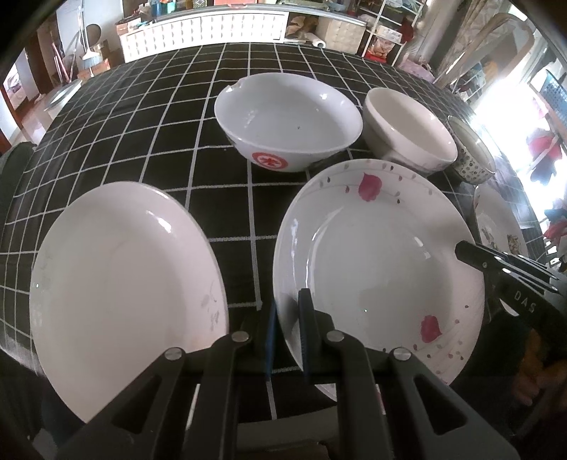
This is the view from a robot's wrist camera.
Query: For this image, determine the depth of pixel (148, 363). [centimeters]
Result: Somewhere near 10.3 centimeters.
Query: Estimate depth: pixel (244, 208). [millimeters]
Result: Depth: 165 millimeters.
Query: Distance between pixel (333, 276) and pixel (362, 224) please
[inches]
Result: Roughly 2.0 inches.
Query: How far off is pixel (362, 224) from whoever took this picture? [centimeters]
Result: Looks like 16.5 centimeters.
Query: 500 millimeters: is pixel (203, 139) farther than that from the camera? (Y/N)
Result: N
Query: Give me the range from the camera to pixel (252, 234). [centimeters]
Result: About 15.8 centimeters.
